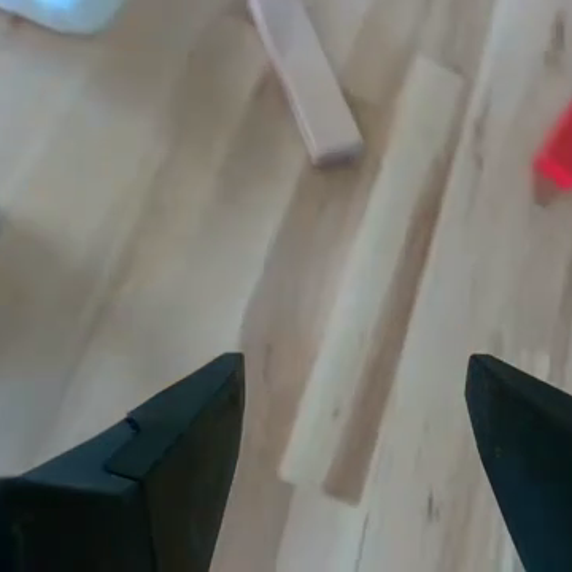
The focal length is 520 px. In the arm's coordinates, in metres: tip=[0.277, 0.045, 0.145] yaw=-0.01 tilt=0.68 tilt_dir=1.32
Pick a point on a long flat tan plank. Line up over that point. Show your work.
Long flat tan plank: at (378, 286)
Where the gripper would land: (280, 423)
Gap right in the image ≈ 0.054 m
Gap up in the image ≈ 0.076 m
Image right, in the arm's axes = (cos(yaw), sin(yaw)) = (cos(-0.01), sin(-0.01)) = (1.000, -0.010)
Image up, in the arm's axes = (-sin(yaw), cos(yaw)) = (0.010, 1.000)
Move = gap right × image right + gap up × image up = 0.054 × (1.000, -0.010) + 0.076 × (0.010, 1.000) = (0.055, 0.075) m
New position = tip + move = (0.277, 0.045) + (0.055, 0.075) = (0.332, 0.120) m
Distance to move = √(0.055² + 0.075²) = 0.093 m
Lined up already (within 0.02 m)? 0.093 ≥ 0.02, so no
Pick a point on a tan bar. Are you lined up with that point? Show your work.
Tan bar: at (307, 96)
Where the gripper would land: (280, 423)
Gap right in the image ≈ 0.009 m
Gap up in the image ≈ 0.184 m
Image right, in the arm's axes = (cos(yaw), sin(yaw)) = (cos(-0.01), sin(-0.01)) = (1.000, -0.010)
Image up, in the arm's axes = (-sin(yaw), cos(yaw)) = (0.010, 1.000)
Move = gap right × image right + gap up × image up = 0.009 × (1.000, -0.010) + 0.184 × (0.010, 1.000) = (0.011, 0.184) m
New position = tip + move = (0.277, 0.045) + (0.011, 0.184) = (0.288, 0.229) m
Distance to move = √(0.011² + 0.184²) = 0.184 m
Lined up (within 0.02 m)? 0.184 ≥ 0.02, so no
